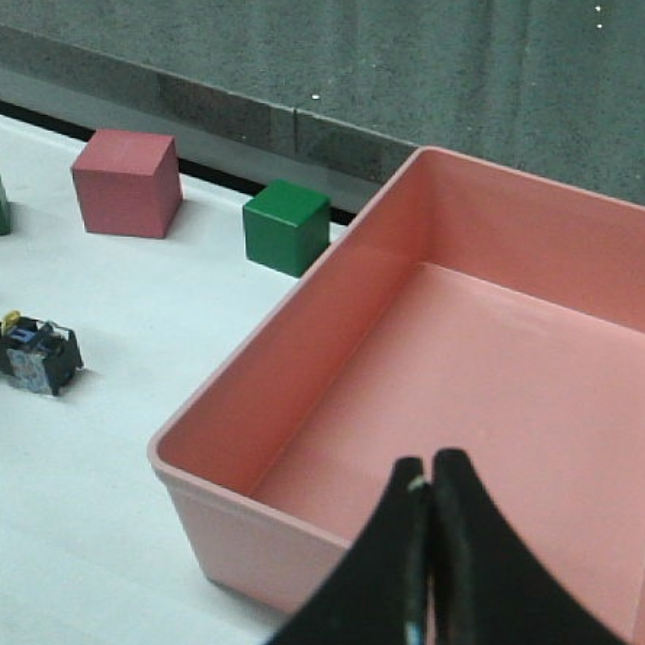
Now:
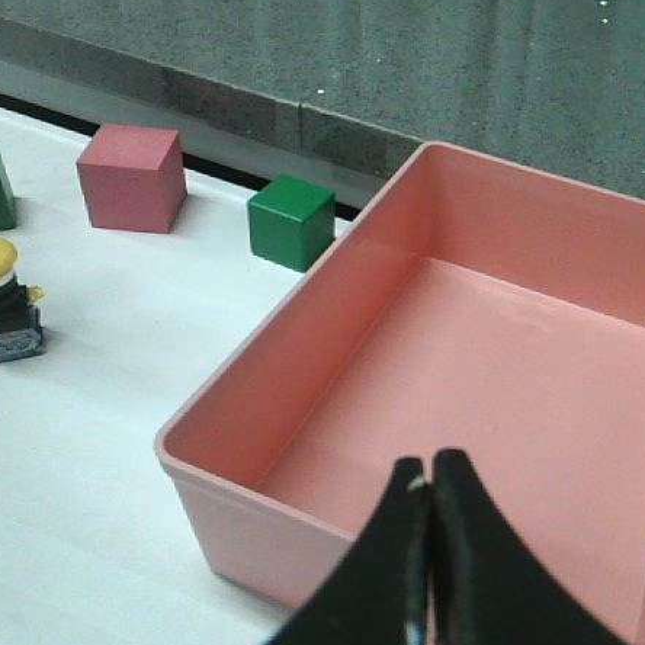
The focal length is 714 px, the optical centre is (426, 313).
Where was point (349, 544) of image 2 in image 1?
[346, 547]
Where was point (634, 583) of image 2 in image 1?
[629, 588]
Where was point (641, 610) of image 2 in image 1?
[637, 612]
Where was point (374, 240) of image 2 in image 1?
[369, 245]
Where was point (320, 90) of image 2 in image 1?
[315, 96]
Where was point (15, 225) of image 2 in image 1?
[9, 231]
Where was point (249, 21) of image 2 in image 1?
[244, 26]
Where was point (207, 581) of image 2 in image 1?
[201, 588]
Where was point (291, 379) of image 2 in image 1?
[285, 385]
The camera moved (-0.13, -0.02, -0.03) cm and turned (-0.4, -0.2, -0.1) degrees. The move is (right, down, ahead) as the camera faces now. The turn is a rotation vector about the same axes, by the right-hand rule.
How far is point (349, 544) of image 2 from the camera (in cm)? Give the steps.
Same point in image 1: (346, 547)
Lens distortion: small
Corrected for the turn = (346, 547) rotated by (0.4, 0.2, 0.1) degrees = (348, 541)
Disparity in y = 541 - 544 = -3 px, too small to triangulate
Estimated depth ≈ 28.1 cm
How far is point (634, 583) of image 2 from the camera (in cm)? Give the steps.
Same point in image 1: (629, 588)
Lens distortion: small
Corrected for the turn = (629, 588) rotated by (0.4, 0.2, 0.1) degrees = (631, 583)
Disparity in x = 631 - 634 = -3 px, too small to triangulate
Estimated depth ≈ 38.4 cm
